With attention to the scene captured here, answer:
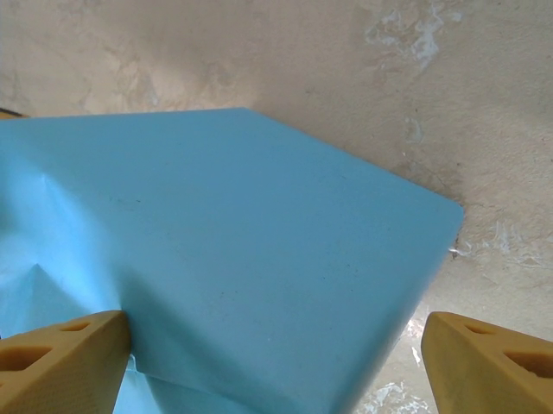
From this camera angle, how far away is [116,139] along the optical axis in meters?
0.131

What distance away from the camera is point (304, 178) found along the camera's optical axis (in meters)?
0.143

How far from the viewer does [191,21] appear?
264 mm

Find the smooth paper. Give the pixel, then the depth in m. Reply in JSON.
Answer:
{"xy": [242, 259], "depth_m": 0.089}

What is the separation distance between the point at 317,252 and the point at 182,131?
0.302ft

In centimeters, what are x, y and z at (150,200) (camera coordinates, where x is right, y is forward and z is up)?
(-3.7, 10.1, 0.1)

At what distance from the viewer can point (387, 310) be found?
86mm

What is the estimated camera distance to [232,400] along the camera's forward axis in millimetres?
70

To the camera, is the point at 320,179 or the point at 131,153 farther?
the point at 320,179

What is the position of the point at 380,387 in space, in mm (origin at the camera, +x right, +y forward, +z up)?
(68, 217, -118)

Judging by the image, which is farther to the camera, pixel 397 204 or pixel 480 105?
pixel 480 105

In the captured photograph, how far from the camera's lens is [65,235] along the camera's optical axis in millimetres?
100

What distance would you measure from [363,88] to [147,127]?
4.86 inches

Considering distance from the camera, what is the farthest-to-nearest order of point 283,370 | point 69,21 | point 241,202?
point 69,21 → point 241,202 → point 283,370

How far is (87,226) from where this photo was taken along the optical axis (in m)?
0.092

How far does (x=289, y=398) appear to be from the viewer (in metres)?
0.061

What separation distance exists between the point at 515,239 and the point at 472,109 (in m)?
0.068

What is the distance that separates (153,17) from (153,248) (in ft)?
0.896
